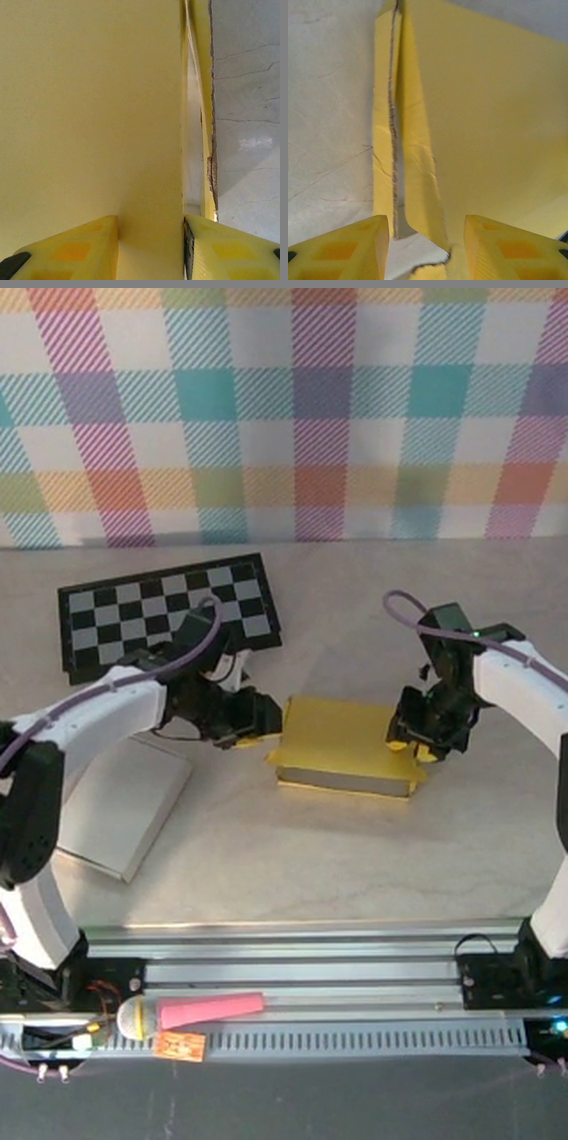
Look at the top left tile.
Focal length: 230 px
Depth reading at the spot at pixel (163, 245) (inches)? Answer in JSON. -> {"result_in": 3.4}
Find the depth of the box at (74, 105). In inches, please. Answer in JSON. -> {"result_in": 3.8}
How long would a straight line from the spot at pixel (268, 137) to the box at (74, 105) be (inches)? Answer in JSON. -> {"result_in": 4.0}
